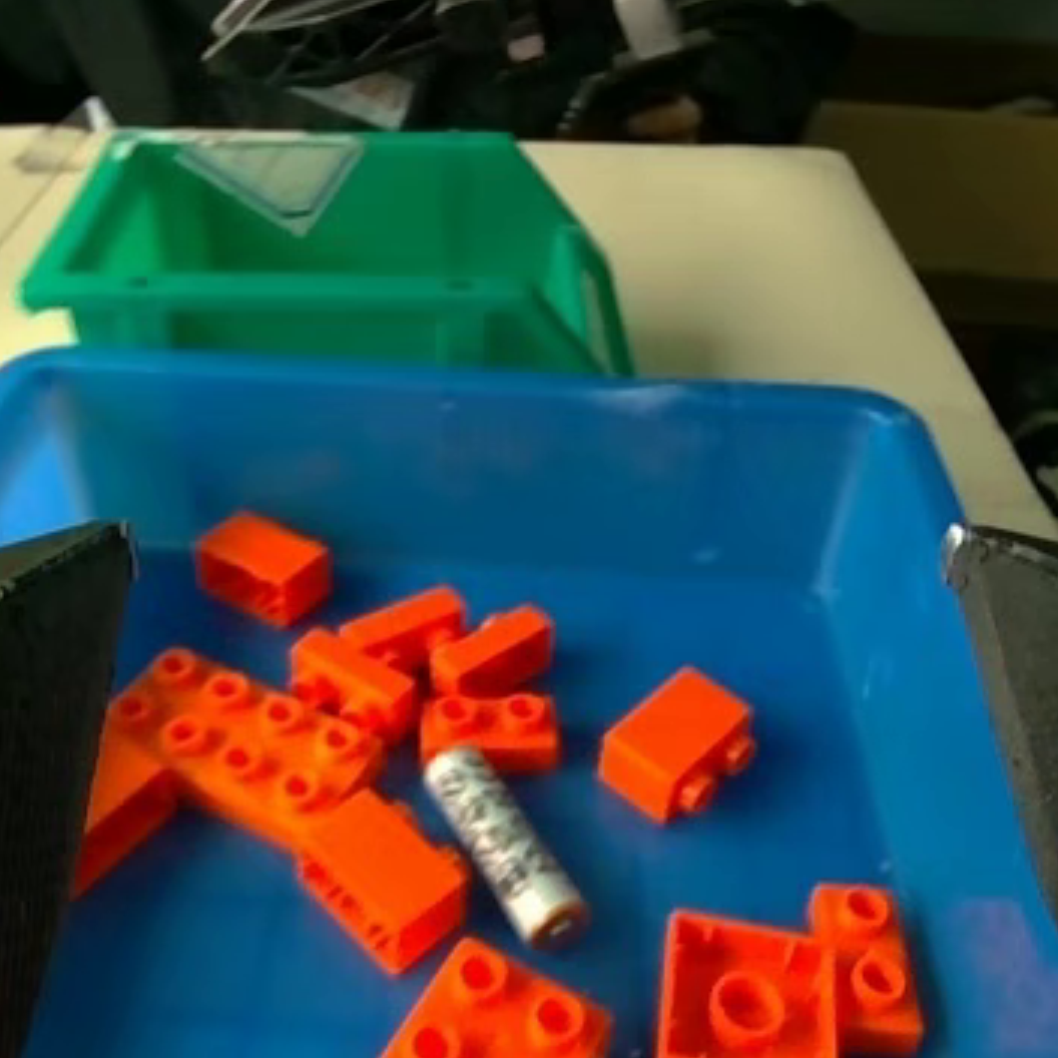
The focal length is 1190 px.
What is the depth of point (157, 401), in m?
0.311
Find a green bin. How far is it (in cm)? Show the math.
Pixel: (353, 244)
Edge pixels: (58, 229), (601, 257)
Apparent size = √((601 − 58)² + (257 − 229)²) = 544 px
True size ≈ 18.2 cm
Distance from the camera = focal length × true size / apparent size = 1190 × 18.2 / 544 = 39.8 cm
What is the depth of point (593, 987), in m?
0.227
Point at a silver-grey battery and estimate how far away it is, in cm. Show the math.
Pixel: (545, 906)
Edge pixels: (442, 752), (568, 942)
Apparent size = √((568 − 442)² + (942 − 752)²) = 228 px
True size ≈ 4.7 cm
Distance from the camera = focal length × true size / apparent size = 1190 × 4.7 / 228 = 24.5 cm
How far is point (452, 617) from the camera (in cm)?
29.2
